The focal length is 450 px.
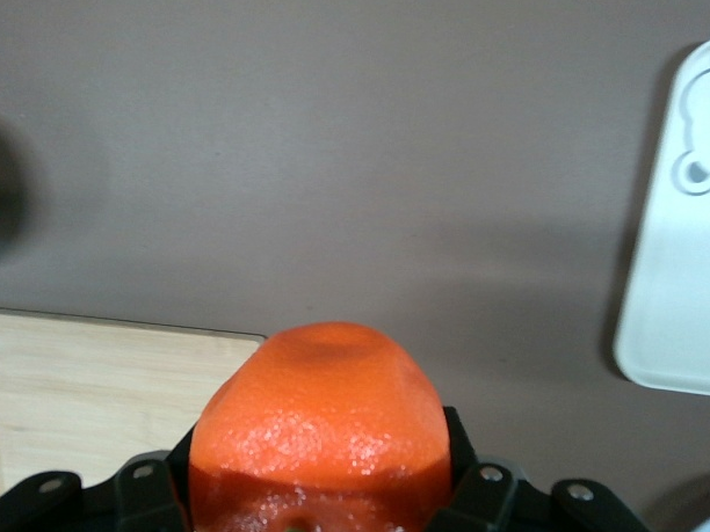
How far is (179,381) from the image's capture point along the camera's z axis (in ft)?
1.28

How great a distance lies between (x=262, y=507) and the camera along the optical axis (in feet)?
0.35

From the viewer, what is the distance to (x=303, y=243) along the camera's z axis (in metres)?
0.37

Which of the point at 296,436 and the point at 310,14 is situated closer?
the point at 296,436

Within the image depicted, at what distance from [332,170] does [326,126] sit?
35mm

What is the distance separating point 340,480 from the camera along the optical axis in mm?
104

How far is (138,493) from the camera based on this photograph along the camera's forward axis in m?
0.10

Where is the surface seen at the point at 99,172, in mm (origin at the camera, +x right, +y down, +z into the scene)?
(-215, -79, 379)

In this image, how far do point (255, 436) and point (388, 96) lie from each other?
0.987ft

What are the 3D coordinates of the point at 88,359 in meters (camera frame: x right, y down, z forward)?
(-0.234, 0.083, 0.394)

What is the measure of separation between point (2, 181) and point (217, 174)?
0.19 meters

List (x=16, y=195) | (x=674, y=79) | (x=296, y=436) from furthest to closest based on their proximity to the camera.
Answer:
(x=16, y=195)
(x=674, y=79)
(x=296, y=436)

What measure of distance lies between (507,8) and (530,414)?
12.79 inches

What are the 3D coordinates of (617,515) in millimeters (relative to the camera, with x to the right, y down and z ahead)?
(56, 54, 94)

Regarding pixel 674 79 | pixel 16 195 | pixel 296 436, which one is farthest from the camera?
pixel 16 195

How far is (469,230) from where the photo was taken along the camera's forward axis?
0.36 meters

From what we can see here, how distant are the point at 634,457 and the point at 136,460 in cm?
41.4

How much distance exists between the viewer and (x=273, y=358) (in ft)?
0.40

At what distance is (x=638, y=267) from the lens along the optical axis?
1.152 ft

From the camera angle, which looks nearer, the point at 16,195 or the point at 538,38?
the point at 538,38

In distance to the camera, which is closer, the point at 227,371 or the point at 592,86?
the point at 592,86

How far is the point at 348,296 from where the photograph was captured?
378 millimetres

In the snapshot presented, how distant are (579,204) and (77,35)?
1.385ft
